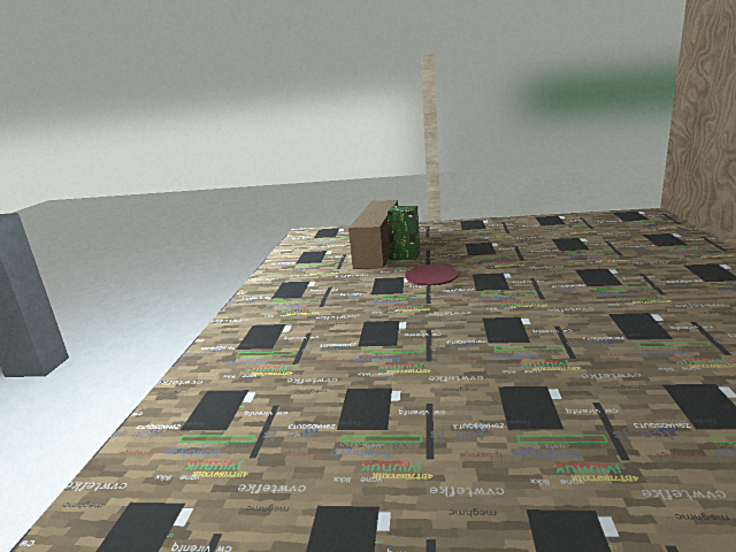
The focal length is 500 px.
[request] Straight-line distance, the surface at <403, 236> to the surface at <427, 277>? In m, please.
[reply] 0.128 m.
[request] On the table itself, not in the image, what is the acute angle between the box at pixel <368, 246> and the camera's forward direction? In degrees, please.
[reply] 14°.
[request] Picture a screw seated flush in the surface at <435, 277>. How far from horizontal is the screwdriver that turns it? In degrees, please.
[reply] 89°.
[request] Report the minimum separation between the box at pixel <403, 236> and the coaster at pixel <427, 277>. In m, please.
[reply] 0.044 m.
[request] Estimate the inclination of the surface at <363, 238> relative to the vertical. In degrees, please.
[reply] 0°.
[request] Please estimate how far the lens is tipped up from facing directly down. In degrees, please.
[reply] 69°.
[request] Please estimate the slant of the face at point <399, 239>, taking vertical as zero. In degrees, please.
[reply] 0°.
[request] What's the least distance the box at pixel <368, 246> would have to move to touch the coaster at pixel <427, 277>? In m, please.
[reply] 0.056 m.
